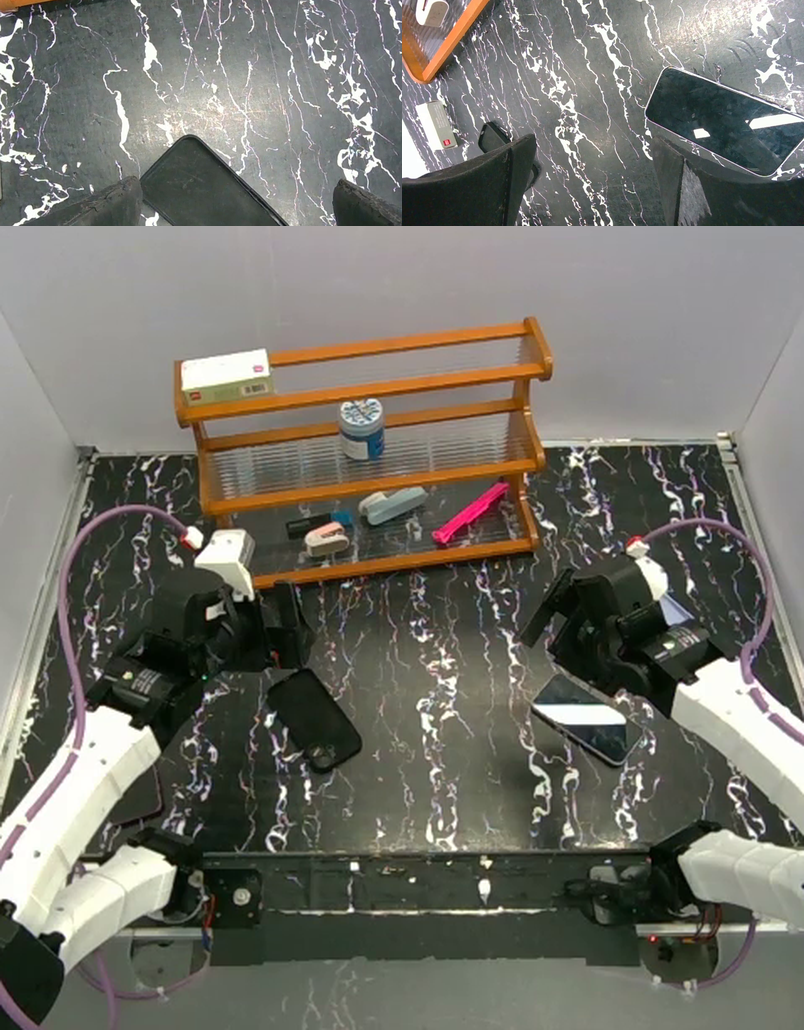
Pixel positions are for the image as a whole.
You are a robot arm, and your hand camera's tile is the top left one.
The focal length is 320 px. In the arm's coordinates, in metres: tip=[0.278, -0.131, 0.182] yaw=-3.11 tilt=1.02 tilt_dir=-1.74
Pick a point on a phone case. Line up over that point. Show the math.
Phone case: pixel (214, 207)
Spot straight below the gripper: (185, 182)
Gap right in the image ≈ 0.028 m
Gap up in the image ≈ -0.023 m
Image right, in the arm's axes = (cos(yaw), sin(yaw)) = (cos(-3.11), sin(-3.11)) = (-1.000, -0.032)
Image up, in the arm's axes = (-sin(yaw), cos(yaw)) = (0.032, -1.000)
Move = gap right × image right + gap up × image up = 0.028 × (-1.000, -0.032) + (-0.023) × (0.032, -1.000) = (-0.029, 0.022) m
New position = tip + move = (0.278, -0.131) + (-0.029, 0.022) = (0.249, -0.109) m
Length of the move = √((-0.029)² + 0.022²) = 0.036 m
Lined up before the move (within 0.02 m)? 0.036 ≥ 0.02, so no
